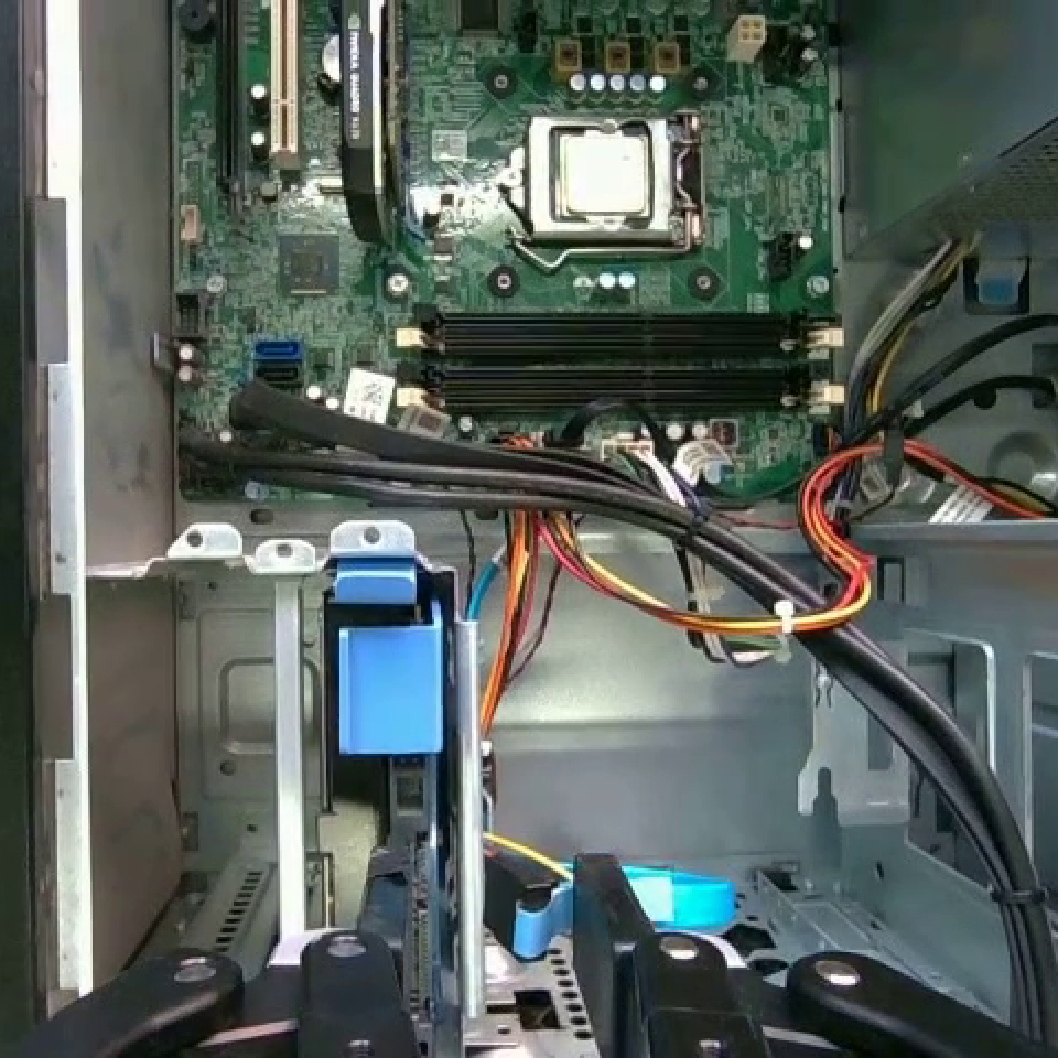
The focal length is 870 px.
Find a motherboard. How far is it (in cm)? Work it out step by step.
Pixel: (316, 265)
Opposite edges: (177, 246), (832, 246)
Apparent span = 832 - 177 = 655 px
Actual span ≈ 24.4 cm
Depth = focal length · actual span / apparent span = 870 · 24.4 / 655 = 32.4 cm
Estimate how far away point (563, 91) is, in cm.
32.2
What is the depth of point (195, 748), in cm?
32.7
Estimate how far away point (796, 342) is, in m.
0.314
